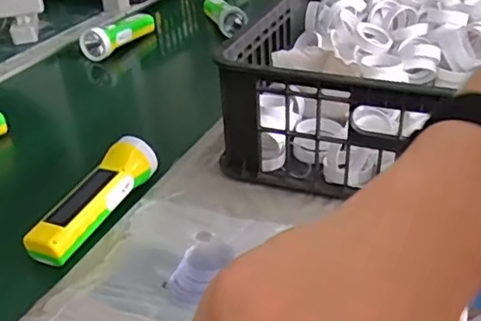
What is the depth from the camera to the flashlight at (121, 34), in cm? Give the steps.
Edges: (81, 52), (150, 14)
Actual span across the line of sight ≈ 13.9 cm
Span in the image = √((150 − 81)² + (52 − 14)²) = 79 px
Focal length ≈ 560 px
Distance from the camera = focal length × actual span ÷ span in the image = 560 × 13.9 ÷ 79 = 98.5 cm
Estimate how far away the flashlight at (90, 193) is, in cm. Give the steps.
Edges: (148, 144), (33, 259)
Actual span across the line of sight ≈ 16.5 cm
Span in the image = √((148 − 33)² + (259 − 144)²) = 163 px
Distance from the camera = focal length × actual span ÷ span in the image = 560 × 16.5 ÷ 163 = 56.7 cm
